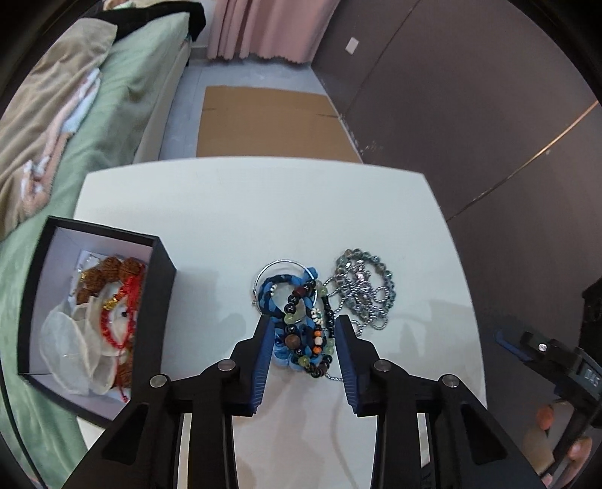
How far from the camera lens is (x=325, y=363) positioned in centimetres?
16.0

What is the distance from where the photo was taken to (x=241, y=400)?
0.063 meters

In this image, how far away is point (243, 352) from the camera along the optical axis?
8.9 centimetres

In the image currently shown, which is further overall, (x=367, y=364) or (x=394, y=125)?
(x=394, y=125)

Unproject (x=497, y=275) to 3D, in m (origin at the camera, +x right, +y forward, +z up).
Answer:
(0.505, 0.445, -0.038)

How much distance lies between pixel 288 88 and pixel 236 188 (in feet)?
3.934

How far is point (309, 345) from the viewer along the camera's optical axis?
0.482 ft

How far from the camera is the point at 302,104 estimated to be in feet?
3.225

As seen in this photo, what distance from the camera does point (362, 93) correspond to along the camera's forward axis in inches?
32.63

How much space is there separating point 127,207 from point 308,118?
1.020m

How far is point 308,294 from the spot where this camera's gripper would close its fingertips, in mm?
39

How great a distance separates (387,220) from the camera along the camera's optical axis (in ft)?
0.787

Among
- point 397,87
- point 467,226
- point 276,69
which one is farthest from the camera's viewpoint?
point 276,69

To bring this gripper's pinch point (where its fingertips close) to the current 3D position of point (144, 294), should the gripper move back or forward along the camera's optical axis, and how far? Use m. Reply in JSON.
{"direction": "back", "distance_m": 0.034}

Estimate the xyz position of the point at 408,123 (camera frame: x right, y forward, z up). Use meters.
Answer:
(0.372, 0.649, 0.487)

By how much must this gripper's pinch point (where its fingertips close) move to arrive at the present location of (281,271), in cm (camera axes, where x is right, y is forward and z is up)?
(-1.7, 5.5, 2.7)

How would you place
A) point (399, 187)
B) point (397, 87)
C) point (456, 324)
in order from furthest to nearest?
point (397, 87) → point (399, 187) → point (456, 324)

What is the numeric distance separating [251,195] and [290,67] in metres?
1.544

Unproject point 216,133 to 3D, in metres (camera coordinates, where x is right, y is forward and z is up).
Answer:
(-0.340, 0.763, 0.500)

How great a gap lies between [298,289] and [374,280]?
0.273ft

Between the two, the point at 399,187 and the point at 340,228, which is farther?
the point at 399,187

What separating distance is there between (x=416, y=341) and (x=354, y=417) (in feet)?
0.314

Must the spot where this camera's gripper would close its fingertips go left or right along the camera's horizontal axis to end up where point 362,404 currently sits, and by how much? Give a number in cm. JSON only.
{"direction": "right", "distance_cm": 1.9}

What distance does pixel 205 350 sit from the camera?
147 millimetres

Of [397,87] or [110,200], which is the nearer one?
[110,200]

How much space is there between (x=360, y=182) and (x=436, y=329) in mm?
184

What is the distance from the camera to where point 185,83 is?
82.7 centimetres
